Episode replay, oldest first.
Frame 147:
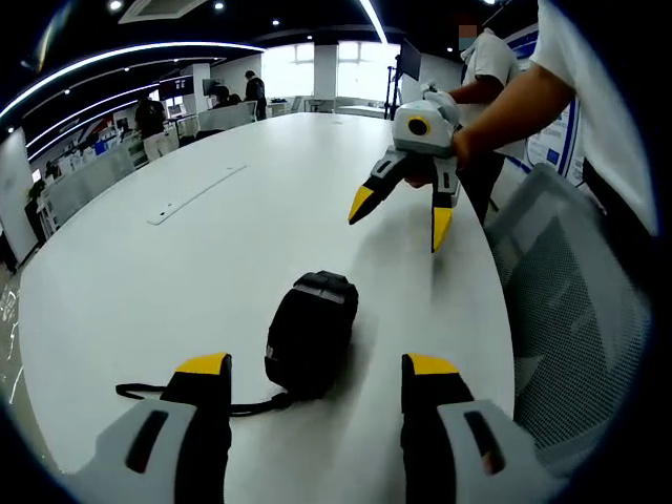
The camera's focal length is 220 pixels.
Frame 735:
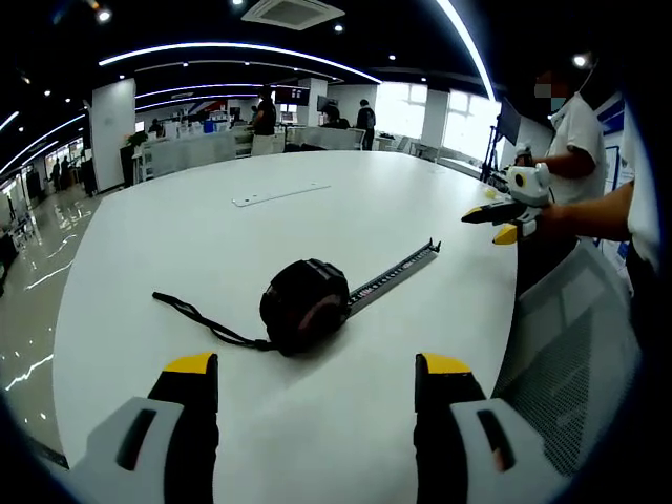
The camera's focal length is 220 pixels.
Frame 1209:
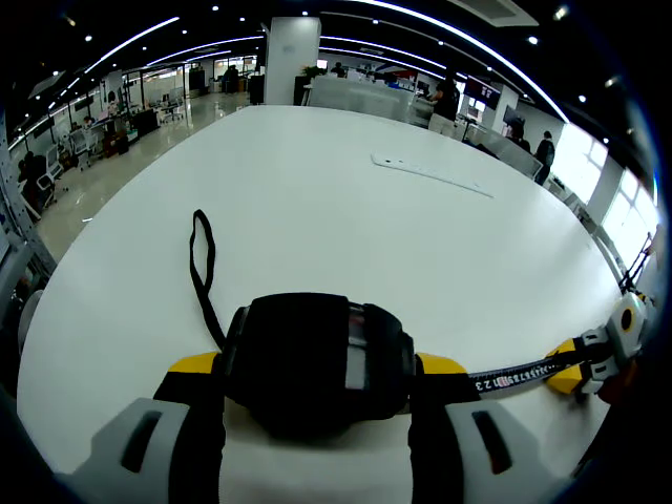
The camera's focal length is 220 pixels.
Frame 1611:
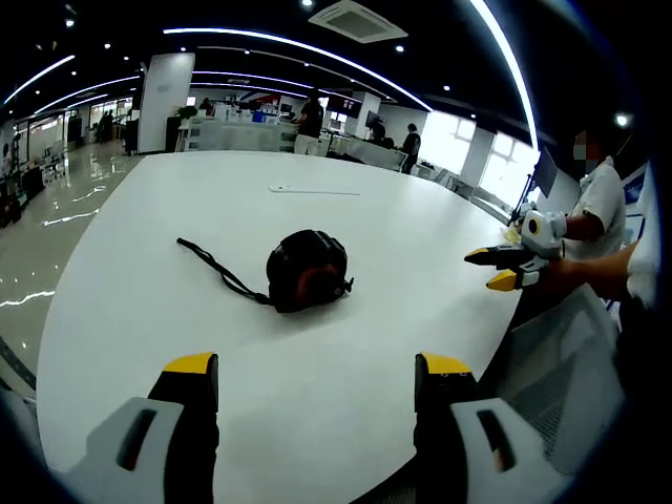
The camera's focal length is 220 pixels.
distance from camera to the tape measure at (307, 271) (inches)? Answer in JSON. {"answer_in": 8.3}
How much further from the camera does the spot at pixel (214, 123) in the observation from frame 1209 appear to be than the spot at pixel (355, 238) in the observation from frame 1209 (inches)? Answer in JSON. {"answer_in": 11.9}
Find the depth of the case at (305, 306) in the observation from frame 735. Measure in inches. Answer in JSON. {"answer_in": 6.8}
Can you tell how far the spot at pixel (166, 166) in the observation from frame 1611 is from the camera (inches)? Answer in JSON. {"answer_in": 23.0}
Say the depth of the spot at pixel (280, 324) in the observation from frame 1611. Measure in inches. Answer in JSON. {"answer_in": 8.8}
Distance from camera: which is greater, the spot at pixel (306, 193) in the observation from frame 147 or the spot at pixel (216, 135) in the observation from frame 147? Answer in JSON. {"answer": "spot at pixel (216, 135) in the observation from frame 147"}
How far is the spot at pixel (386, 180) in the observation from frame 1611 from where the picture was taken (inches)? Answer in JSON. {"answer_in": 43.4}
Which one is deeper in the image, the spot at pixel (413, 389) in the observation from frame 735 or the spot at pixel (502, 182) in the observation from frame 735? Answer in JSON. {"answer": "spot at pixel (502, 182) in the observation from frame 735"}
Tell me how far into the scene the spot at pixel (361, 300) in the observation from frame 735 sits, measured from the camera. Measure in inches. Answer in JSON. {"answer_in": 10.5}
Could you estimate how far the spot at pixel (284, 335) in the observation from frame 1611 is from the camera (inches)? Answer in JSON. {"answer_in": 8.4}
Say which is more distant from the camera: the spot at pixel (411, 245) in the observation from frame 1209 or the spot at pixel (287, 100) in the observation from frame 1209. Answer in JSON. {"answer": "spot at pixel (287, 100) in the observation from frame 1209"}
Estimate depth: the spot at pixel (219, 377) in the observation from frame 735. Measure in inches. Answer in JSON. {"answer_in": 6.7}
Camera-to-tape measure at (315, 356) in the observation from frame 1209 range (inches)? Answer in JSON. {"answer_in": 2.4}
